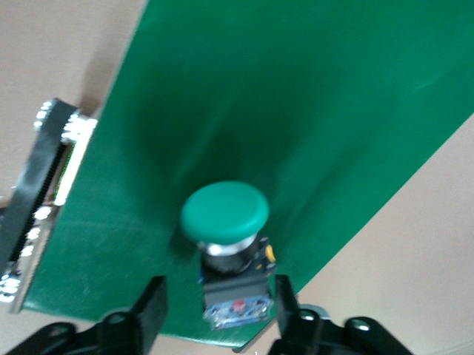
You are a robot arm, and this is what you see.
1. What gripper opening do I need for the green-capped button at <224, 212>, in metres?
0.038
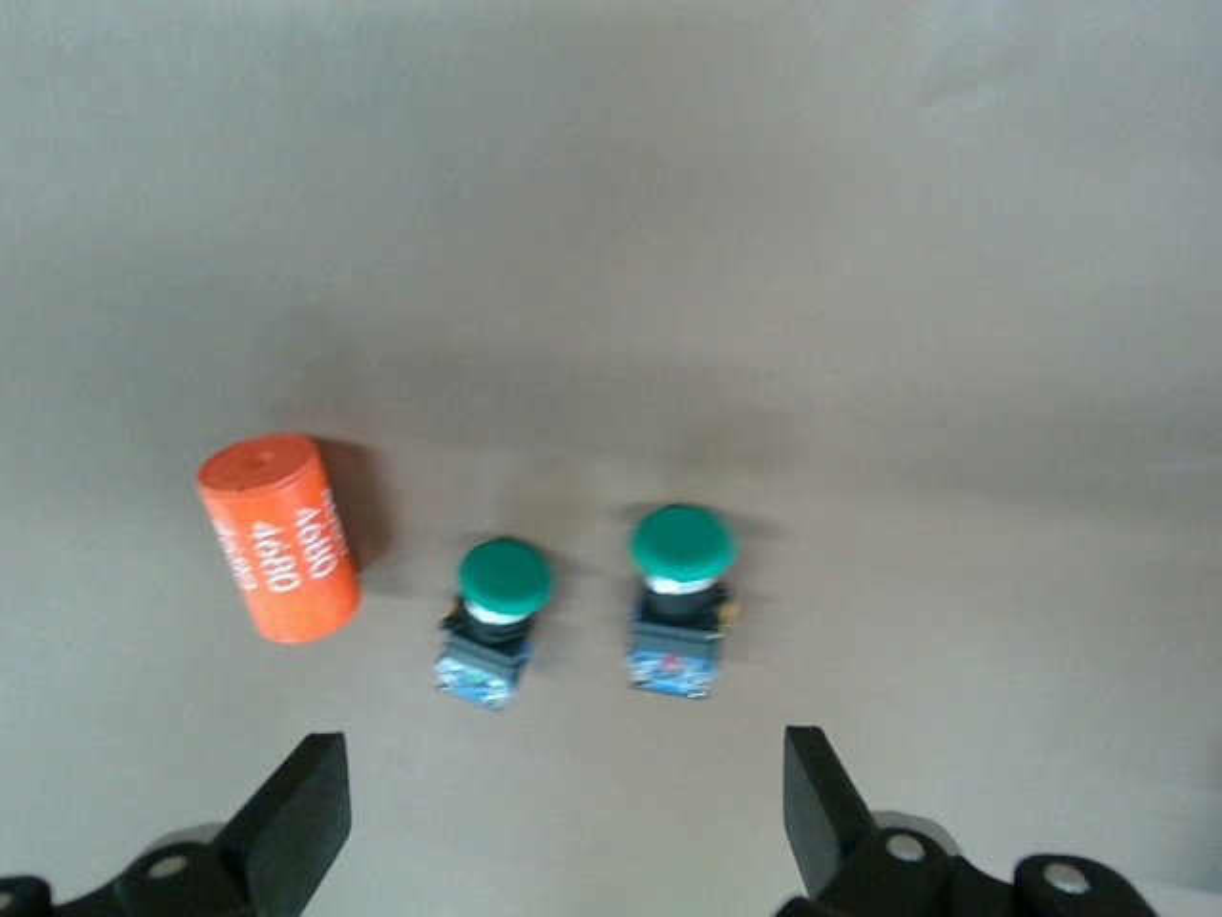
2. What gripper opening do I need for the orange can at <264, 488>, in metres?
0.045
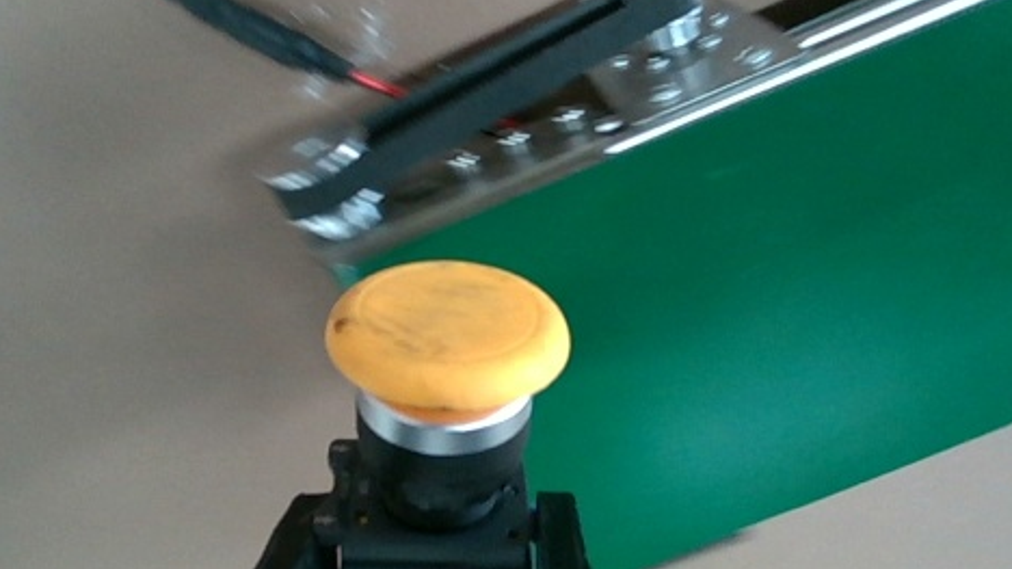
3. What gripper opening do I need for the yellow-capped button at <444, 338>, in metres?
0.038
